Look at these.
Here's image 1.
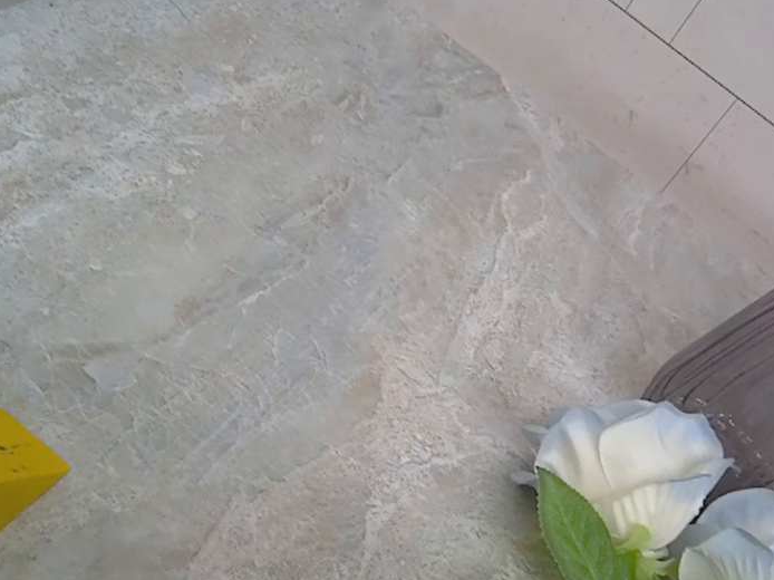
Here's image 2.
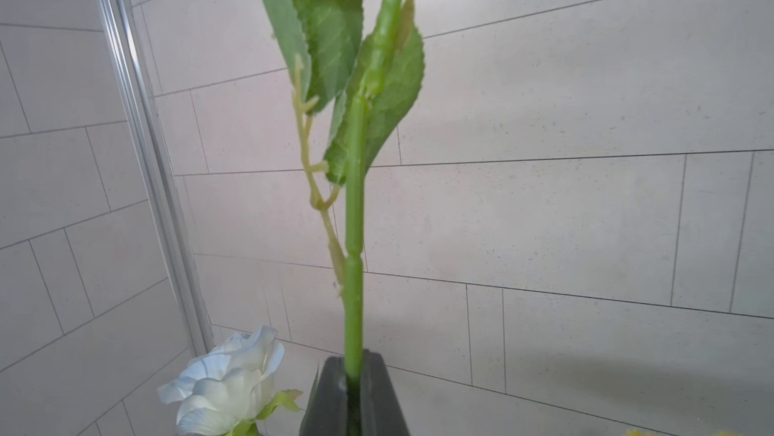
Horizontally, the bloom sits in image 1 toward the right.
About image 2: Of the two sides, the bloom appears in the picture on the left.
